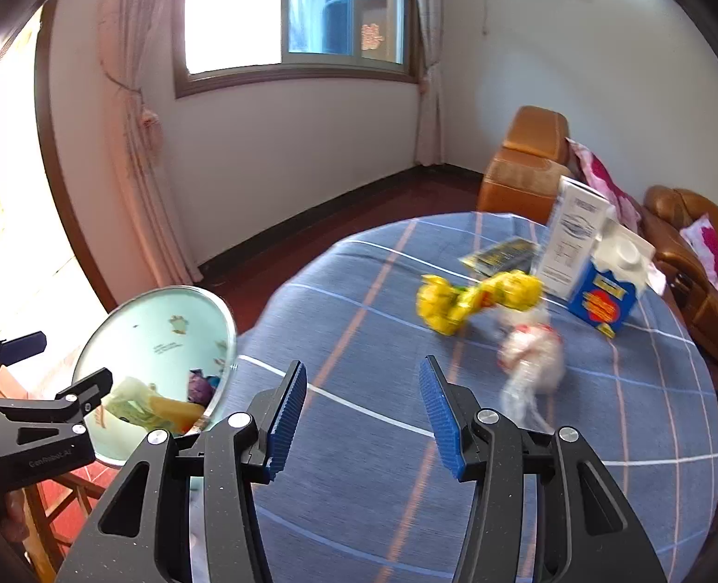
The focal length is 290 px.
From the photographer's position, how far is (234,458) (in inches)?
2.29

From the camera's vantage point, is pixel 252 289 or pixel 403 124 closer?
pixel 252 289

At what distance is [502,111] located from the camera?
181.7 centimetres

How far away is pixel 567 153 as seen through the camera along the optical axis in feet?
3.009

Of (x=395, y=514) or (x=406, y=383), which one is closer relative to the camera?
(x=395, y=514)

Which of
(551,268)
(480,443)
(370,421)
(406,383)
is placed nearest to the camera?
(480,443)

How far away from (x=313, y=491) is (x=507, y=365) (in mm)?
166

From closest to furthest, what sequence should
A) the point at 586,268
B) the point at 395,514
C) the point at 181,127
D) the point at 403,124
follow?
1. the point at 395,514
2. the point at 586,268
3. the point at 181,127
4. the point at 403,124

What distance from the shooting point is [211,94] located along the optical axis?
0.838 meters

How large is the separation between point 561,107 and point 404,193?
1.576m

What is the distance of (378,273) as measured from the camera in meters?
0.294

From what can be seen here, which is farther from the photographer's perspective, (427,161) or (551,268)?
(427,161)

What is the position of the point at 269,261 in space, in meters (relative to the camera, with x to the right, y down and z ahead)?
(-0.453, -0.151, 1.394)

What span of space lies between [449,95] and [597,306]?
2500 millimetres

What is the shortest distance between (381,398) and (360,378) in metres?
0.022

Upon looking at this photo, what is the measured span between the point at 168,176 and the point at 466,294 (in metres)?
1.144

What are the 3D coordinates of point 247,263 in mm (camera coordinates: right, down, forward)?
(-568, -143, 1379)

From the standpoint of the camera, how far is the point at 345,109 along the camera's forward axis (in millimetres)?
1446

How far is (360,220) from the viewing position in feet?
5.739

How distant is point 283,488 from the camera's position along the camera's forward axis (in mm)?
136

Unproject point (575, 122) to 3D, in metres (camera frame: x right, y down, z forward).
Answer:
(1.720, -1.348, 1.487)

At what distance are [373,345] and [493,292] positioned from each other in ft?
0.355

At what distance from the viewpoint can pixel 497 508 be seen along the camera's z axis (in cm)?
4.2
